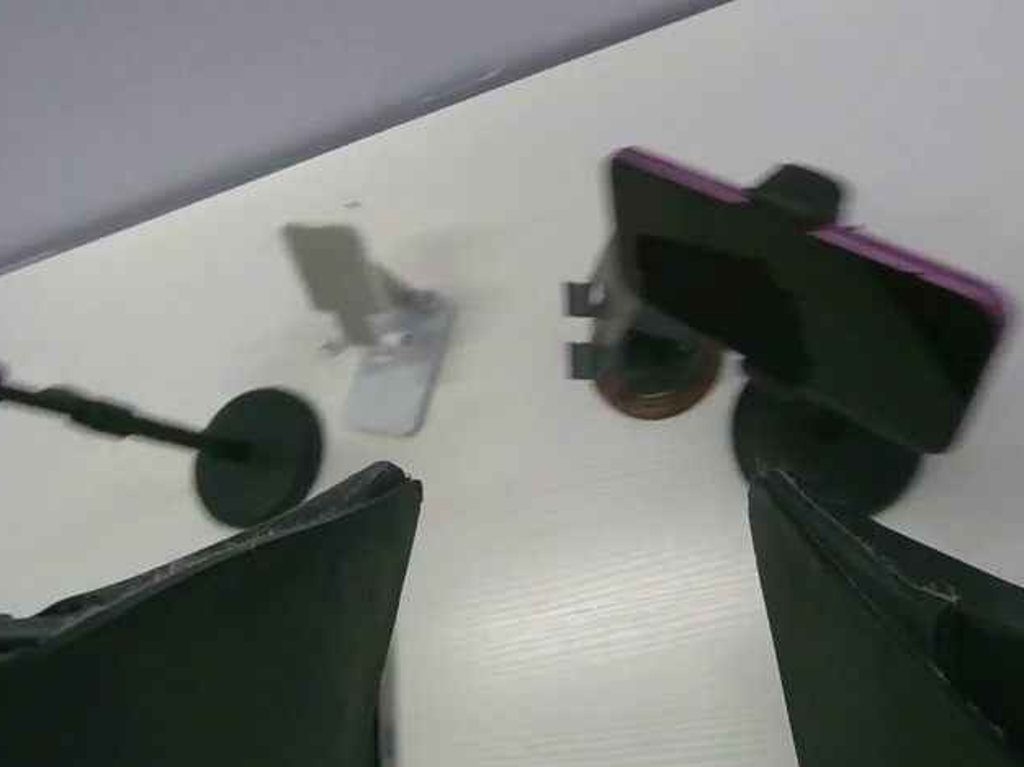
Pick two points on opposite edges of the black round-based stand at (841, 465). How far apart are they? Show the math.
True size ≈ 10.3 cm
Endpoints: (734, 422), (903, 491)
Apparent size = √((903 - 734)² + (491 - 422)²) = 183 px
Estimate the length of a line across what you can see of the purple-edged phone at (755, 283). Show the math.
True size ≈ 13.9 cm
Endpoints: (615, 223), (980, 379)
Apparent size = √((980 - 615)² + (379 - 223)²) = 397 px
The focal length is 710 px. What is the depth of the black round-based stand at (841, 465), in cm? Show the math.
Depth = focal length · true size / apparent size = 710 · 10.3 / 183 = 40.0 cm
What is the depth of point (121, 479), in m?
0.58
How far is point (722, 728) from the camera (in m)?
0.39
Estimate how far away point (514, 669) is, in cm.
43.3
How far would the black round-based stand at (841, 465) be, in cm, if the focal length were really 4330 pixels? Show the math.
Depth = focal length · true size / apparent size = 4330 · 10.3 / 183 = 243.7 cm
